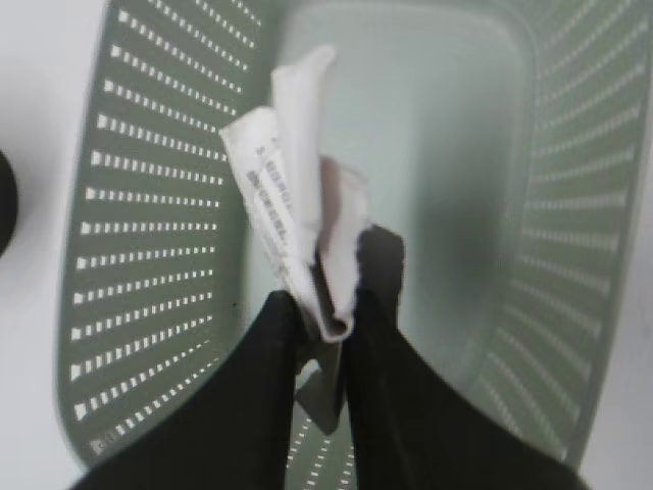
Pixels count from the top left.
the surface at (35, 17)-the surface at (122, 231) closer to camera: the surface at (122, 231)
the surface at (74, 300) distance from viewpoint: 15 centimeters
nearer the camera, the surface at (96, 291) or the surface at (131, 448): the surface at (131, 448)
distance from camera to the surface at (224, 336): 22 centimeters
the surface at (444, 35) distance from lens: 21 centimeters
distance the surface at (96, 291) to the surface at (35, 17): 17 centimeters
